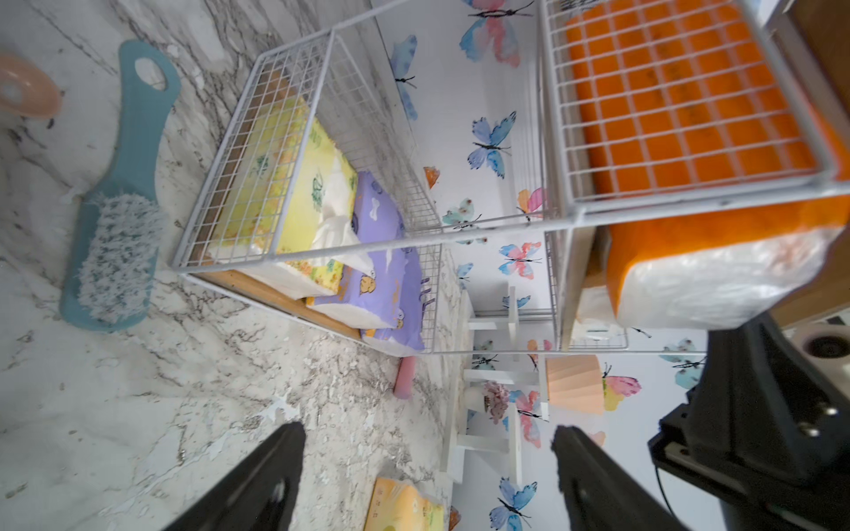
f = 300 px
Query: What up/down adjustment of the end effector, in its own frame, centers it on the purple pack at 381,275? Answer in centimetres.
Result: down 5.4 centimetres
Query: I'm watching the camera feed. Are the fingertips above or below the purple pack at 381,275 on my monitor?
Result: below
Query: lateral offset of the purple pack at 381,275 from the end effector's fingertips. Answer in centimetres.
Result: left 4.8 centimetres
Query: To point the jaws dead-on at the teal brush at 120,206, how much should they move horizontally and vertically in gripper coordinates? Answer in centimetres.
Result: left 16.6 centimetres / up 4.4 centimetres
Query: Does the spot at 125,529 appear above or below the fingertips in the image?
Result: below
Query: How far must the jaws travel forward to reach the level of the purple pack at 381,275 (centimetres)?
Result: approximately 20.7 centimetres
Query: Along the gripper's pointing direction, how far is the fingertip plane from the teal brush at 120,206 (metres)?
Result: approximately 0.096 metres
